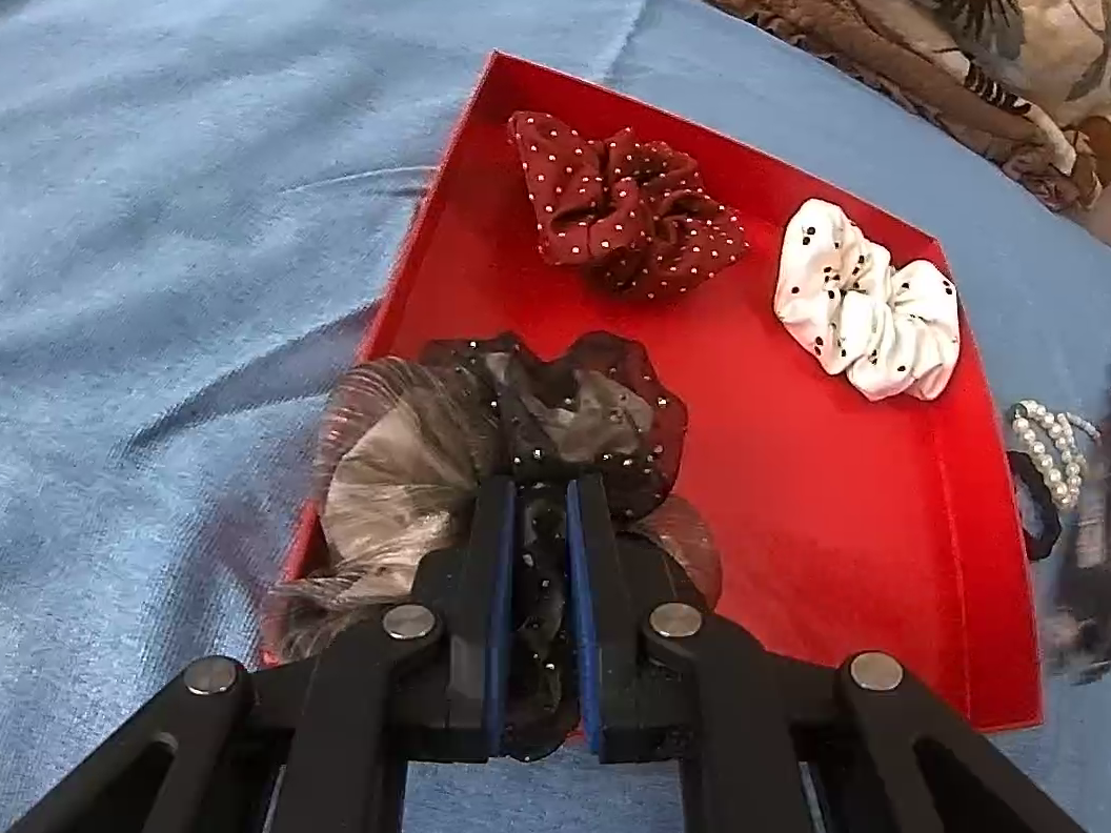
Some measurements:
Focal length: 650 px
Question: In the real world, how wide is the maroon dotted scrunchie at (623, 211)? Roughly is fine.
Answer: About 8 centimeters.

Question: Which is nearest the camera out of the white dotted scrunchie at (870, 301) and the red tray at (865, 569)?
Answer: The red tray.

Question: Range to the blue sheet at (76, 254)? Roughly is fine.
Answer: About 17 centimeters.

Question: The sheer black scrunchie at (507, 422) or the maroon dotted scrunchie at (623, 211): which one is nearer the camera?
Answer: The sheer black scrunchie.

